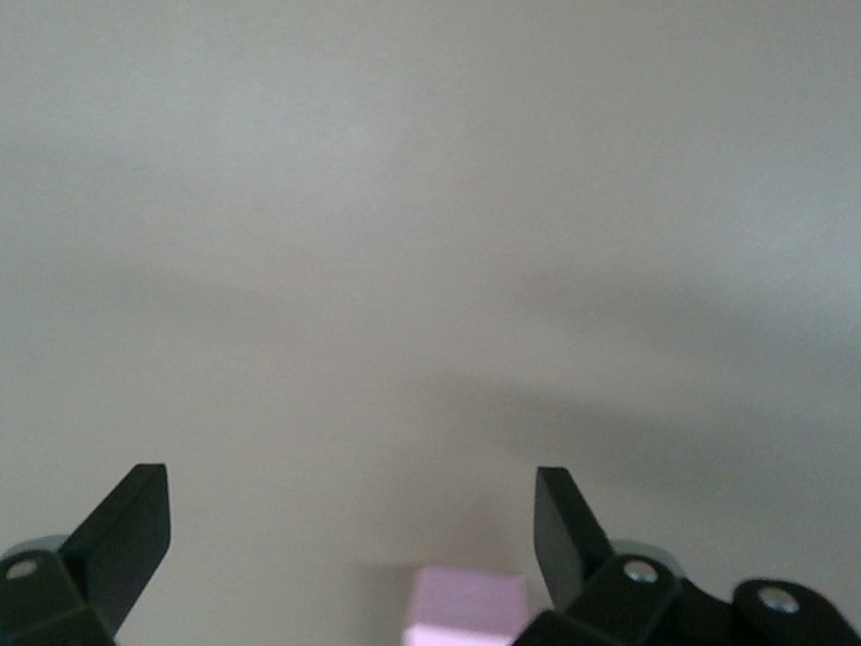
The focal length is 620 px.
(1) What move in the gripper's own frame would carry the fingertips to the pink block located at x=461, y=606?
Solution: right 5.1 centimeters, down 15.1 centimeters, forward 18.2 centimeters
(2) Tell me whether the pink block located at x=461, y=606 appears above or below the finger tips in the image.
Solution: below
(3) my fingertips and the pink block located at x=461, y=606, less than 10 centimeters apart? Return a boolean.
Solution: false
